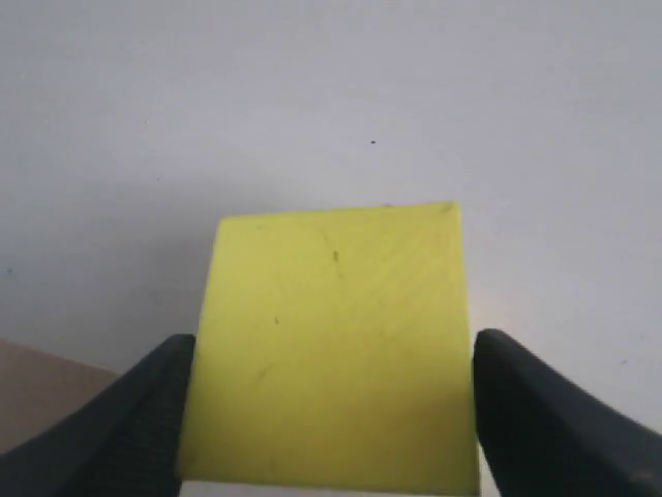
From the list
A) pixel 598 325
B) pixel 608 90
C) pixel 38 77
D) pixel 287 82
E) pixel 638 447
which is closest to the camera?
pixel 638 447

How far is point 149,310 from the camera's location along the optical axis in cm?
20.5

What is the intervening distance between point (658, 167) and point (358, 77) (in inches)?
4.72

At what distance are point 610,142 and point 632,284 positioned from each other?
50mm

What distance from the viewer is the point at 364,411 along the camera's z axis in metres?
0.089

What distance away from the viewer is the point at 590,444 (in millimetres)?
72

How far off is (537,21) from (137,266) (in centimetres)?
19.3

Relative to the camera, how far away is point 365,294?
98mm

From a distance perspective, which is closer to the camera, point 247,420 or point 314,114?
point 247,420

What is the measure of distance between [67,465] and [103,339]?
0.490 feet

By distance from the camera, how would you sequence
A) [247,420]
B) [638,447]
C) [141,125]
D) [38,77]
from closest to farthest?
[638,447] < [247,420] < [141,125] < [38,77]

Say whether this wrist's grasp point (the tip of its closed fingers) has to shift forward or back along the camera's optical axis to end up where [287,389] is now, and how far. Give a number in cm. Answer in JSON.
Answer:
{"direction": "back", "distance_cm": 2.7}

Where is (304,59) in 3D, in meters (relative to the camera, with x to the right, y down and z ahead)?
(-0.012, -0.080, 0.241)

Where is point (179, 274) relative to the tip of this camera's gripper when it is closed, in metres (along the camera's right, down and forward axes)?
(-0.063, -0.015, 0.088)

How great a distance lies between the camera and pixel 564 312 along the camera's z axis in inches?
6.08

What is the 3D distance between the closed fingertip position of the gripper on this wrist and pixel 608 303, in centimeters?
8.7

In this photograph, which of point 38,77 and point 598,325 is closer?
point 598,325

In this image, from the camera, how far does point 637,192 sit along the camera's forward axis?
16.3 cm

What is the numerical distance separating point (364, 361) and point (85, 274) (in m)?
0.175

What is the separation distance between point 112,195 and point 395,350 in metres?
0.193

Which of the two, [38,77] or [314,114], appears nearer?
[314,114]

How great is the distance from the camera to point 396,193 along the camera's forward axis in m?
0.192

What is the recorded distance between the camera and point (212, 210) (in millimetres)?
218

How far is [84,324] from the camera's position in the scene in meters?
0.213

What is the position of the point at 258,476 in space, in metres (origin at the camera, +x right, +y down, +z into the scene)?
(-0.012, 0.043, 0.089)

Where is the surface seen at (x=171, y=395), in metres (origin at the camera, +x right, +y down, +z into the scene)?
(-0.031, 0.033, 0.101)

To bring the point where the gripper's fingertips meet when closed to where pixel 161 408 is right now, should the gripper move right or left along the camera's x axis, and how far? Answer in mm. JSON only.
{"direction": "left", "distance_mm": 33}
